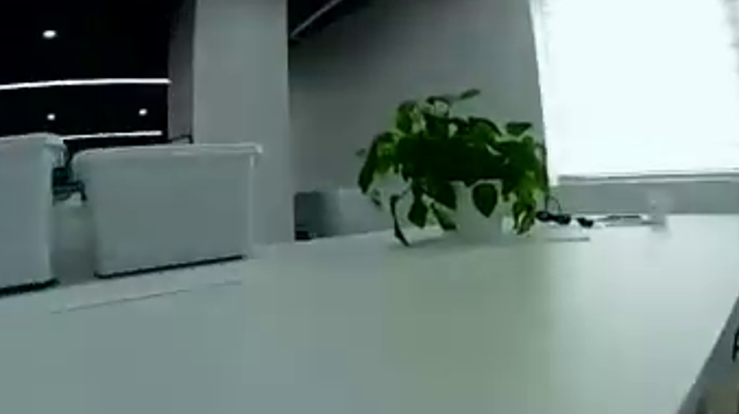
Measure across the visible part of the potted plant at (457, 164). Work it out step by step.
Actual size: about 39.6 cm
Endpoints: (361, 173), (544, 156)
Apparent size = sqrt((544 - 361)^2 + (173 - 156)^2) = 184 px
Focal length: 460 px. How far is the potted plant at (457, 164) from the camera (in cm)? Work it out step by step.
Distance from the camera = focal length * actual size / apparent size = 460 * 39.6 / 184 = 99.0 cm
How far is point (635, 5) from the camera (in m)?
2.092
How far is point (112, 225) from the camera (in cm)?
73.9
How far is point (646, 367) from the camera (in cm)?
21.4
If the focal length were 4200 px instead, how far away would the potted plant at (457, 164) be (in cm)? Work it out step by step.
Distance from the camera = focal length * actual size / apparent size = 4200 * 39.6 / 184 = 903.9 cm
